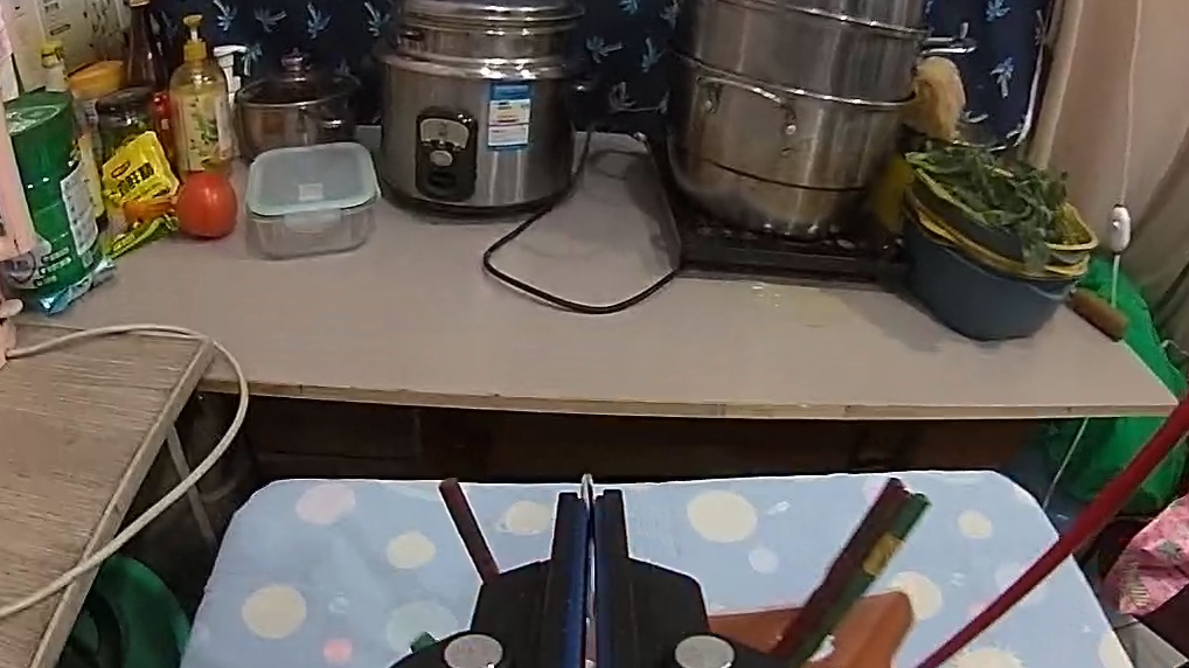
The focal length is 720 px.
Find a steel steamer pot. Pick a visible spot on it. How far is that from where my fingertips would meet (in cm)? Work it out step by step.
Where the fingertips would meet: at (590, 511), depth ≈ 13.1 cm
Steel steamer pot: at (474, 60), depth ≈ 73.1 cm
Forward = object depth − fingertip depth = 73.1 − 13.1 = 60.0 cm
Right of the fingertips ≈ -12.5 cm
Down from the fingertips ≈ -31.9 cm
Straight-line distance = √(forward² + right² + down²) = √(60.0² + (-12.5)² + (-31.9)²) = 69.1 cm
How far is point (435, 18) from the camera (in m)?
0.716
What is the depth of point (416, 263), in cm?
74.2
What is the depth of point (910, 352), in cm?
69.2
